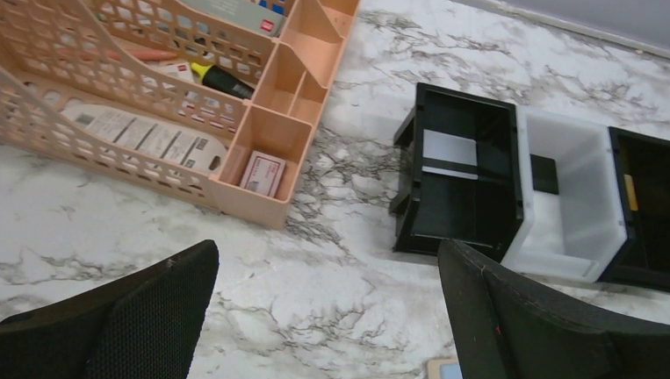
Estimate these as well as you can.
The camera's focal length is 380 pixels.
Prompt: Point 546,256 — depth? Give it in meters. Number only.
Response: 0.403

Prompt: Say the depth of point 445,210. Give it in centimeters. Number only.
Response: 44.8

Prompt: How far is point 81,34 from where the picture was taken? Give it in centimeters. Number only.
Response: 33.5

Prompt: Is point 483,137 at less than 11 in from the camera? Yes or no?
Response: no

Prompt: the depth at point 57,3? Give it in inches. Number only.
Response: 12.2

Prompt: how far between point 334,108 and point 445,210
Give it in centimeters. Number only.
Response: 18.5

